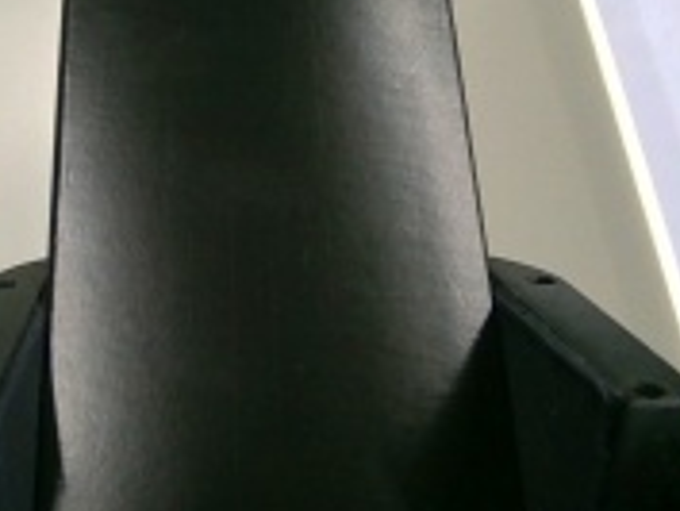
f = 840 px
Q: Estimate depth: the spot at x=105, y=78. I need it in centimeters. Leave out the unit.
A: 9.2
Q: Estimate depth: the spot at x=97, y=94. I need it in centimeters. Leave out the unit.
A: 9.1
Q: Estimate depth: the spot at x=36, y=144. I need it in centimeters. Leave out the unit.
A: 23.1
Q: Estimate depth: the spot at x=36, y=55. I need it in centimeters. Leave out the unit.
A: 23.8
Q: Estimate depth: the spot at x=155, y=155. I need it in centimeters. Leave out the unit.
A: 9.0
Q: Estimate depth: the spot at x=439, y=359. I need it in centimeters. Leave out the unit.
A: 8.8
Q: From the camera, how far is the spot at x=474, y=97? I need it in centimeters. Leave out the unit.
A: 25.3
